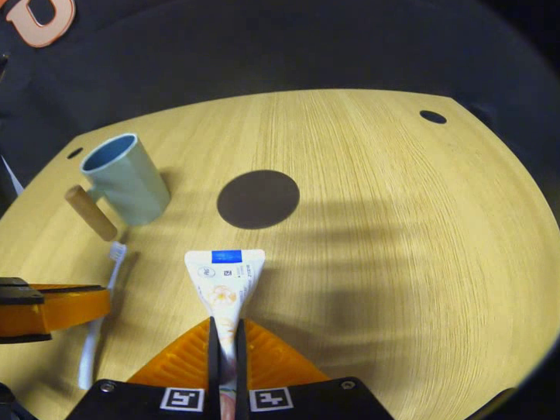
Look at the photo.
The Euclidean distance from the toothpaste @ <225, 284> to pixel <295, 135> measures 25.7 centimeters.
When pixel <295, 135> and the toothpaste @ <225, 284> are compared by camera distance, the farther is pixel <295, 135>.
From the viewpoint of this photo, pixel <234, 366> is 9.3 centimeters away.
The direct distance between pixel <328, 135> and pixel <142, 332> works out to 33.5 centimeters.
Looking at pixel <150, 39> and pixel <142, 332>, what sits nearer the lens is pixel <142, 332>.
